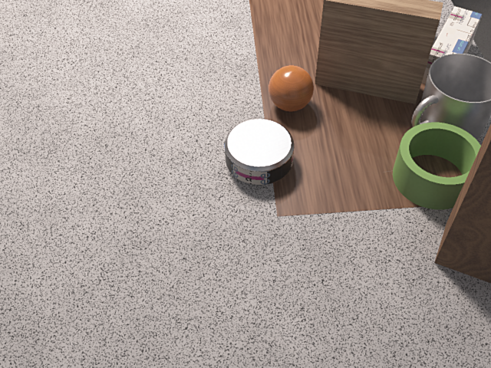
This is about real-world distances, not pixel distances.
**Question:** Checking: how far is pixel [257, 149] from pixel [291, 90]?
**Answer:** Approx. 10.0 cm.

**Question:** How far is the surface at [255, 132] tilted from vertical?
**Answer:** Approx. 90°.

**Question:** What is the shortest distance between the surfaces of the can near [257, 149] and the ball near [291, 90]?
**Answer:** Approx. 3.6 cm.

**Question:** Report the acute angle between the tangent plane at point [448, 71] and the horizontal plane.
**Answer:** Approx. 88°.

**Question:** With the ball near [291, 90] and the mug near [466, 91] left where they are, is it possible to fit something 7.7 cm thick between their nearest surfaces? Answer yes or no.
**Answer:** Yes.

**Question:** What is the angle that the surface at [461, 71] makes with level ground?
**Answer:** Approx. 88°.

